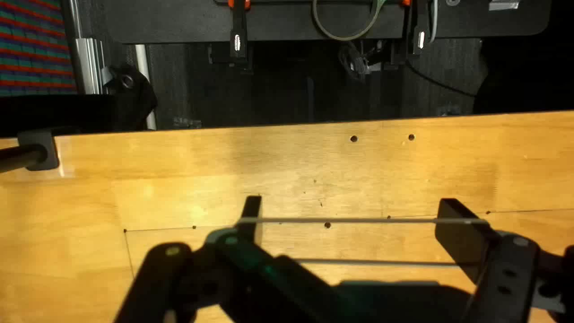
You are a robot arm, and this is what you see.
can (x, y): Not found.
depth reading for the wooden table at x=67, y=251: 49.4 cm.
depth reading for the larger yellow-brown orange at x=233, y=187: No larger yellow-brown orange in view.
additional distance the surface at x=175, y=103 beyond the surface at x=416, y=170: 76.8 cm.
